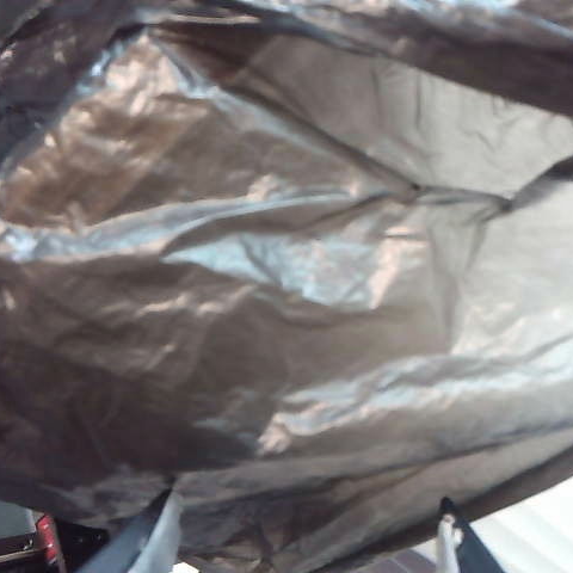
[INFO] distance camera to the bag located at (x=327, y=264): 8.3 centimeters.
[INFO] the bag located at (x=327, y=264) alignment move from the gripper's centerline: Right: 0.4 centimeters / up: 4.1 centimeters.
